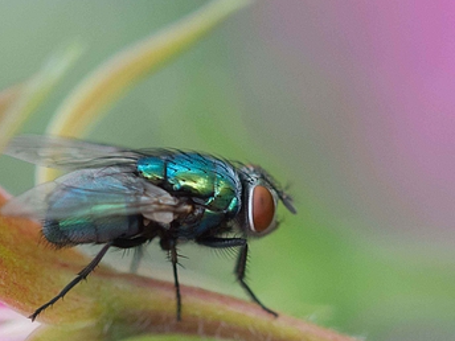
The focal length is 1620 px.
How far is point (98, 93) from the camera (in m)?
0.054
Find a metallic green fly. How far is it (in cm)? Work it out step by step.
Location: (146, 201)
Opposite edges: (5, 204), (294, 212)
Span in pixels = √((294 − 5)² + (212 − 204)²) = 289 px
Actual span ≈ 1.0 cm
Distance = focal length × actual span / span in pixels = 1620 × 1.0 / 289 = 5.6 cm
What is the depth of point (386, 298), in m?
0.073
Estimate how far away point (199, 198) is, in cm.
5.9
